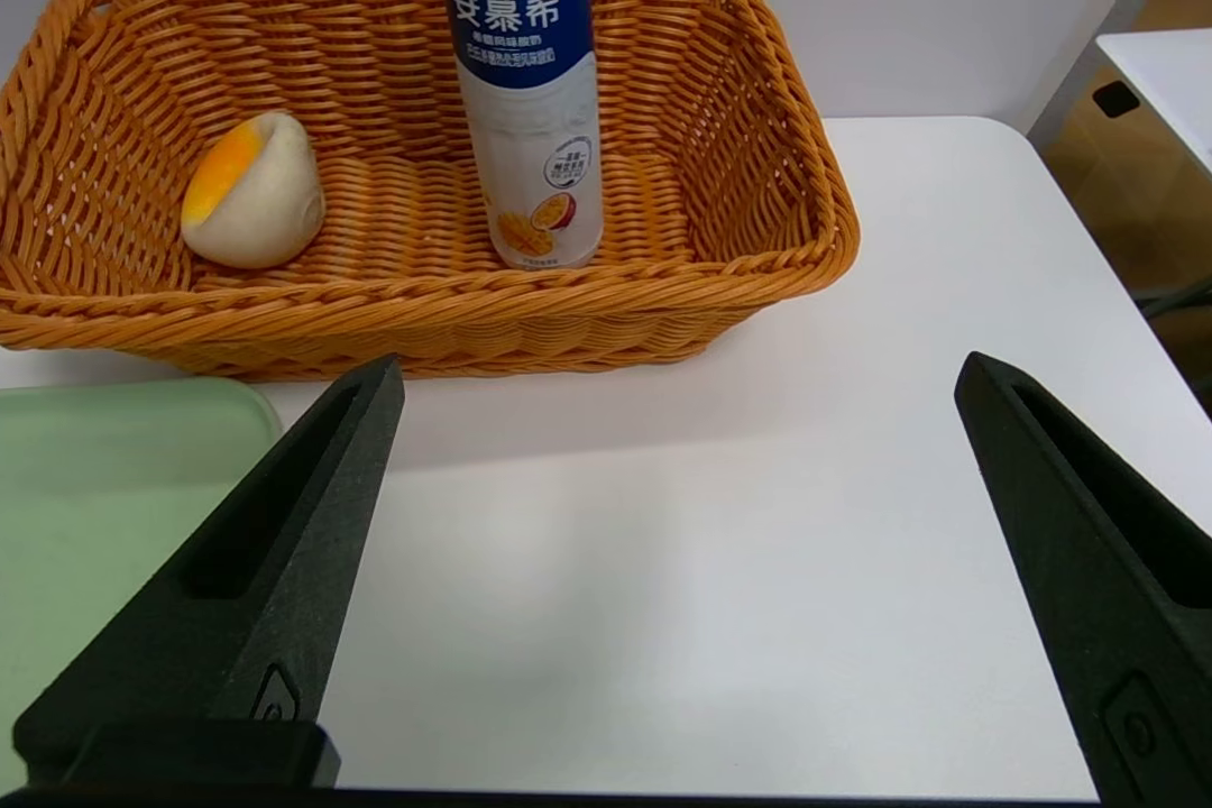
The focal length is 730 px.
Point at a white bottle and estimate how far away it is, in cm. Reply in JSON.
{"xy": [529, 125], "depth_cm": 25.8}
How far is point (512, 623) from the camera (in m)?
0.27
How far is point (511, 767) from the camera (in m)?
0.24
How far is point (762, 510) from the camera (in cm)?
30.3
